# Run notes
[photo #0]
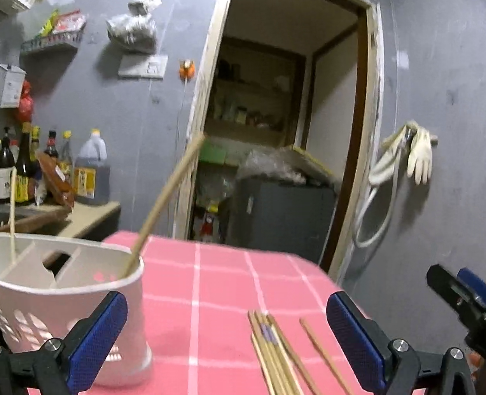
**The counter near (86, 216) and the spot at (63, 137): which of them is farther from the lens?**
I think the spot at (63, 137).

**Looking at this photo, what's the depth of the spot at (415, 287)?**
The camera is 25.7 in from the spot at (415, 287).

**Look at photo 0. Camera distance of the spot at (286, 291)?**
Around 15.4 in.

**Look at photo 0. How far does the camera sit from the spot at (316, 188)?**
Close to 52.2 in.

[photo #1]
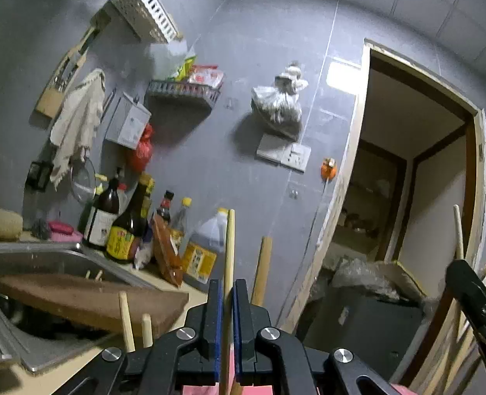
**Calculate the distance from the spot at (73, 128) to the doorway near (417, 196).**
Around 86.0 in.

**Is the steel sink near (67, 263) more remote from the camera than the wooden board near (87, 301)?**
yes

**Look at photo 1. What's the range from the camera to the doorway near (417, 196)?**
Its depth is about 62.5 in.

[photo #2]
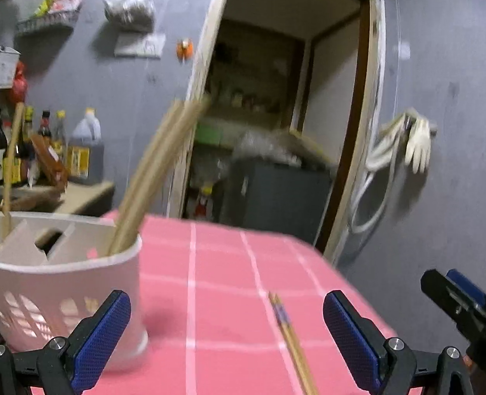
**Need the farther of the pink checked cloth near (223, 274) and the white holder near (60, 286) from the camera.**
Farther: the pink checked cloth

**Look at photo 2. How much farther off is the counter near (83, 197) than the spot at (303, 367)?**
That's about 13.6 in.

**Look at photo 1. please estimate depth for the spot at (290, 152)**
Somewhere near 30.6 in.

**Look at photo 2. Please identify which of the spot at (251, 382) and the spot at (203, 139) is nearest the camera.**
Pretty sure it's the spot at (251, 382).

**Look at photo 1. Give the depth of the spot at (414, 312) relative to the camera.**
Somewhere near 37.4 in.

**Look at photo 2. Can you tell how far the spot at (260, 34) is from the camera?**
Somewhere near 73.2 in.

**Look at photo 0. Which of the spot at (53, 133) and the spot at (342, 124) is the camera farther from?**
The spot at (342, 124) is farther.

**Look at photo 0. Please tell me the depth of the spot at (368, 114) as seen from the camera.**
Maybe 35.7 in.

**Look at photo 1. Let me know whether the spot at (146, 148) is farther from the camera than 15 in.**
yes

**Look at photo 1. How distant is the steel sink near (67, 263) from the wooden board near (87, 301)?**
Somewhere around 13.4 in.

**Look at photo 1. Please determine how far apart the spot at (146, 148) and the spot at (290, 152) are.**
Just about 19.7 in.

